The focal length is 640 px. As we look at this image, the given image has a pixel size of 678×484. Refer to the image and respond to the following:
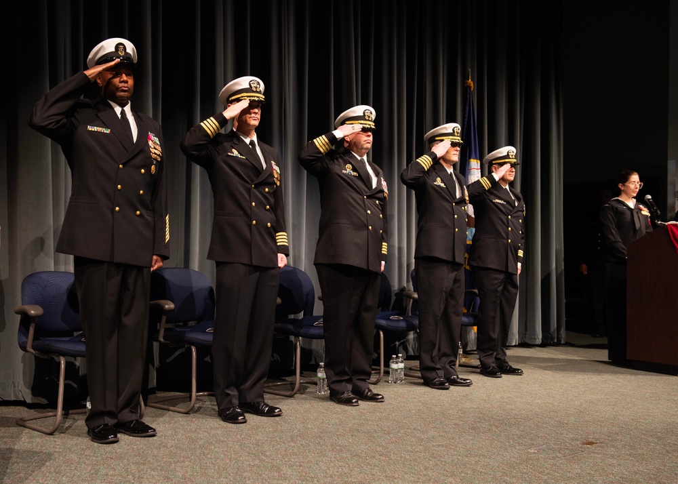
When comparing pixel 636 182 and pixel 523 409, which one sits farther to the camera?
pixel 636 182

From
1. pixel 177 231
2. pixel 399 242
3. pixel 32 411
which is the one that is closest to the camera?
pixel 32 411

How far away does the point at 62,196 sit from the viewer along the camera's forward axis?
3832 mm

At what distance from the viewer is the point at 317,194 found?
5180 mm

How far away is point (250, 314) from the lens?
3301 millimetres

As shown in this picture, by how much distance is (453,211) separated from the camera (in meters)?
4.34

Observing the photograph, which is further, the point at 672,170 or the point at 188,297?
the point at 672,170

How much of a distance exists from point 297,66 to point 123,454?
3427 mm

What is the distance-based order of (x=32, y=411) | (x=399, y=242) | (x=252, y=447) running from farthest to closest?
1. (x=399, y=242)
2. (x=32, y=411)
3. (x=252, y=447)

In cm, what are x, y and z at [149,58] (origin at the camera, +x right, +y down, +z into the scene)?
(-124, -120, 418)

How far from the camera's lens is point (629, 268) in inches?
206

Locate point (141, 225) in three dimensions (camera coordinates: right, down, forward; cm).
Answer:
(-89, -7, 287)

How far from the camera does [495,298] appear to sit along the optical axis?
474 centimetres

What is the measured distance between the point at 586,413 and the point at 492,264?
4.69ft

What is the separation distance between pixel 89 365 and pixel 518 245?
325 centimetres

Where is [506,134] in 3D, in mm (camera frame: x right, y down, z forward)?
(1752, -1122, 6680)

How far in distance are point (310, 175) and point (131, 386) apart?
2.67 m

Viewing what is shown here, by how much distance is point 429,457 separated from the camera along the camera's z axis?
2609 mm

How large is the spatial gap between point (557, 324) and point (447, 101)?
2671 mm

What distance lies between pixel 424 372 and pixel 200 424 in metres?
1.72

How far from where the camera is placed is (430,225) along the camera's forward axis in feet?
14.0

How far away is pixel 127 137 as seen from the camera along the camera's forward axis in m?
2.87

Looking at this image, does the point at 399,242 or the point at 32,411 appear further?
the point at 399,242
